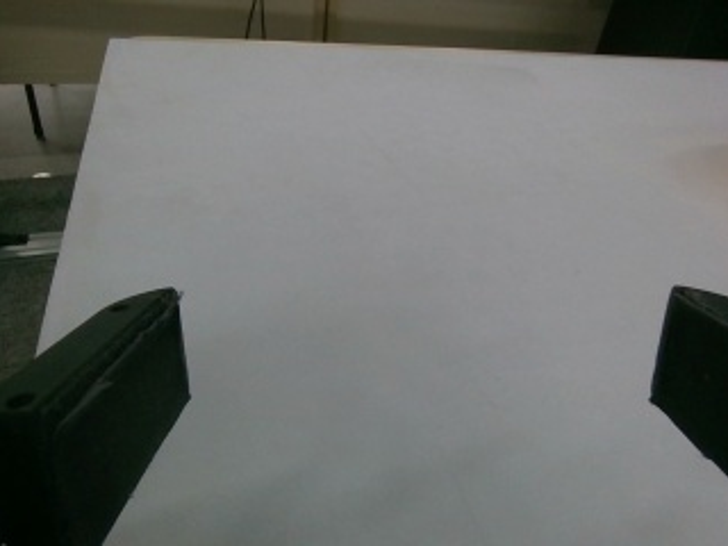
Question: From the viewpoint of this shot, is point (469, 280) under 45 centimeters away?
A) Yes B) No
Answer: A)

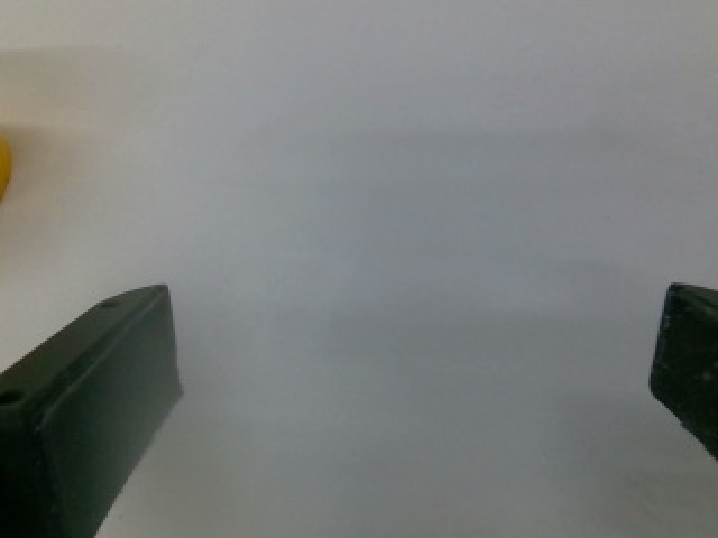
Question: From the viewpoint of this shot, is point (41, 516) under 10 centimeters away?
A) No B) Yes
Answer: B)

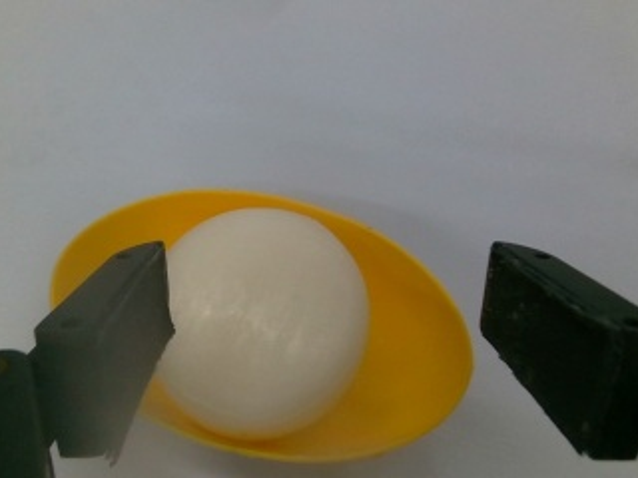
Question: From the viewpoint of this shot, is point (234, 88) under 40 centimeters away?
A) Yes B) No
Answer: A)

